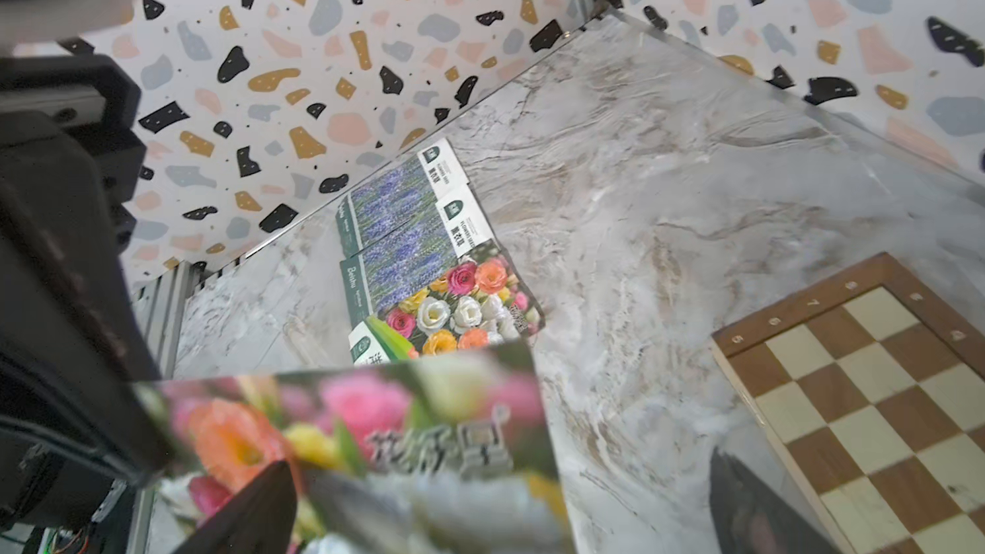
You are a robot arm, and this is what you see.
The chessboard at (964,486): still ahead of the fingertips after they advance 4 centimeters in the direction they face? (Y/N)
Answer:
Y
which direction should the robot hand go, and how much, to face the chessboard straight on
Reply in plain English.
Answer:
21.5 centimeters to the right and 10.6 centimeters down, roughly.
